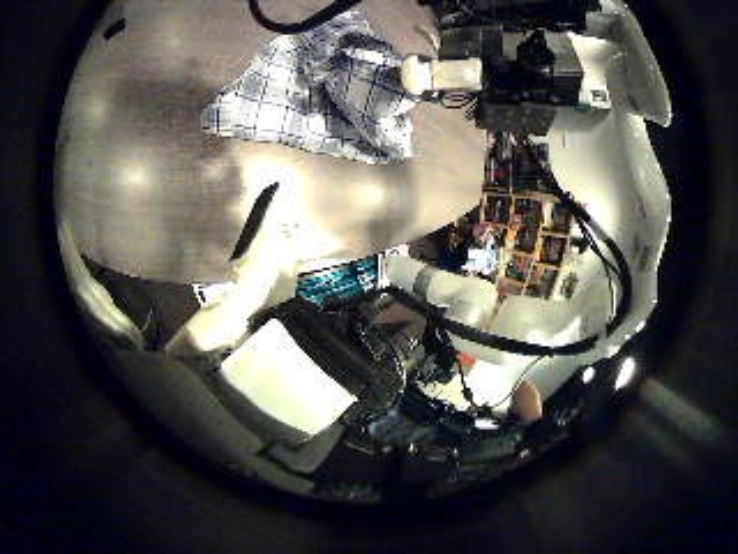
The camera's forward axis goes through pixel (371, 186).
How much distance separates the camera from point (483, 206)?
1.999 m

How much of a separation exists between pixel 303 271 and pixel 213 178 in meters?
0.202

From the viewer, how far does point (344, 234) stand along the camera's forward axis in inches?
12.57

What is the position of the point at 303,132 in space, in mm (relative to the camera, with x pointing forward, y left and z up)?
(210, 88, 69)

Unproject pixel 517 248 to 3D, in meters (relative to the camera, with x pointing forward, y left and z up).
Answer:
(1.699, -1.830, -0.768)

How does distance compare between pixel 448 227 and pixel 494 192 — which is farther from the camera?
pixel 448 227

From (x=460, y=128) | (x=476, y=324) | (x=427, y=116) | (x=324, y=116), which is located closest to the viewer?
(x=324, y=116)

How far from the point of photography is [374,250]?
14.62 inches

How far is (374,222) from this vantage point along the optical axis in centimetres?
36.4

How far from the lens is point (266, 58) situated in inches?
6.39

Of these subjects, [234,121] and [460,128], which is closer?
[234,121]

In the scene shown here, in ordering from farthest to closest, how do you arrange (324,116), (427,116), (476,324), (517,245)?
(517,245) → (427,116) → (476,324) → (324,116)

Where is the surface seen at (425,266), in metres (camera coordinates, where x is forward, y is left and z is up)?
(0.442, -0.147, -0.219)

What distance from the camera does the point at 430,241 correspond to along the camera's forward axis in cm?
200.6

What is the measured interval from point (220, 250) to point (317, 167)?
195 mm

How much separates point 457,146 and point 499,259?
1447 millimetres

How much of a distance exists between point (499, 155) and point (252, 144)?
2752 millimetres

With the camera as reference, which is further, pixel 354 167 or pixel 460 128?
pixel 460 128

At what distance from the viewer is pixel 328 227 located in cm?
29.8

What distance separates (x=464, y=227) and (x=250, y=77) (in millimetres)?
2576

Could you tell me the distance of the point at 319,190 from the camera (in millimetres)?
282

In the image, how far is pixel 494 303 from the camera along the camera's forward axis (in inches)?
11.06

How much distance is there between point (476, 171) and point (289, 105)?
812 millimetres
